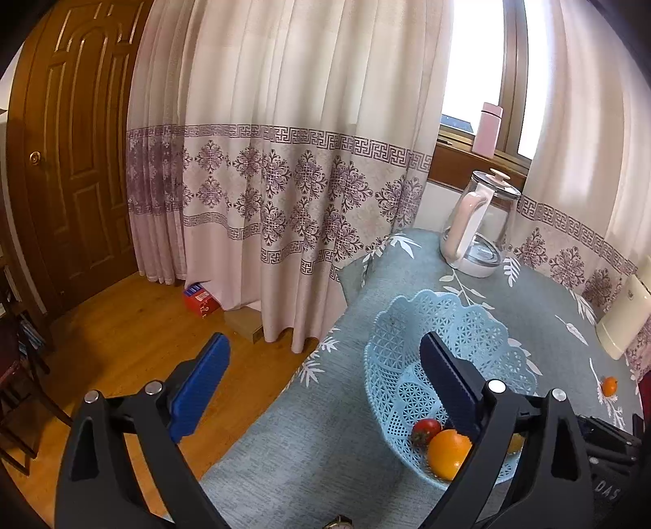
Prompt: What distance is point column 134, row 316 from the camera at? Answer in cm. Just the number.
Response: 105.3

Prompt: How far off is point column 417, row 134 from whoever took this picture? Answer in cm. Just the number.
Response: 54.8

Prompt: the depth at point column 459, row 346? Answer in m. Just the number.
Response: 0.257

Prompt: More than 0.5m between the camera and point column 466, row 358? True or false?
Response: False

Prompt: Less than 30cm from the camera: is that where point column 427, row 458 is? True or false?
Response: True

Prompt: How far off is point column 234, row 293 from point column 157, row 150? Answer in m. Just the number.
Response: 0.798

